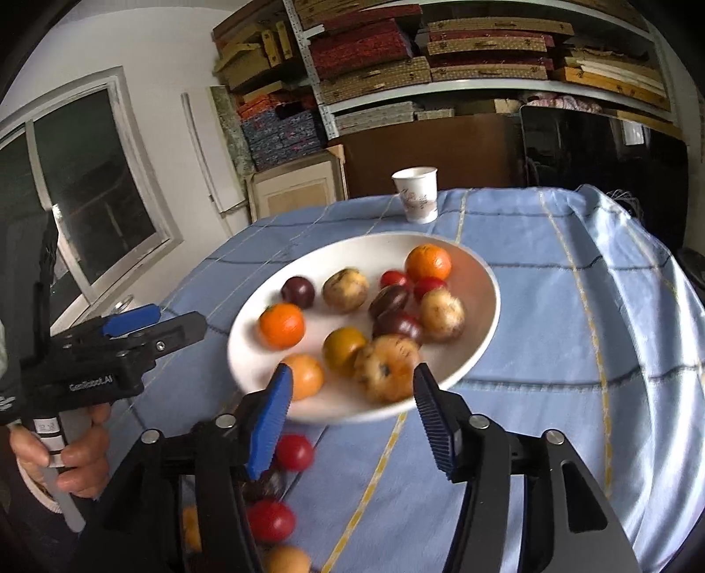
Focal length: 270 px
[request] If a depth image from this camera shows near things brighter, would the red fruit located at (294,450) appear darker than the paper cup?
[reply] No.
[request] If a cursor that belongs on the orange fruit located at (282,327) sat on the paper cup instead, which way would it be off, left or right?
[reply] Right.
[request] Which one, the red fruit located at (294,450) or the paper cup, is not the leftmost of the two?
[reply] The paper cup.
